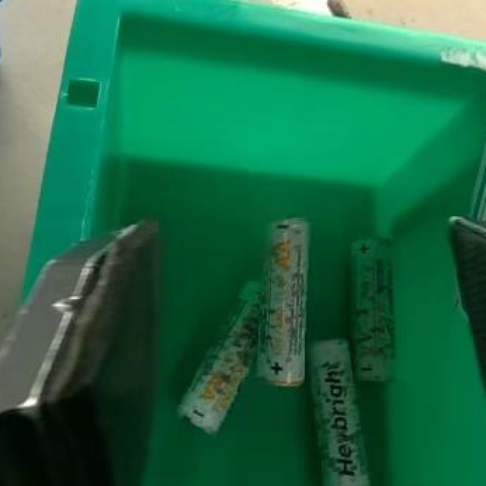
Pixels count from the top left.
The silver-grey metal battery at x=371, y=253 is approximately 15 millimetres in width.
From one end to the other, the silver-grey metal battery at x=371, y=253 is roughly 49 millimetres.
The camera sees the silver-grey metal battery at x=371, y=253 at a depth of 203 millimetres.
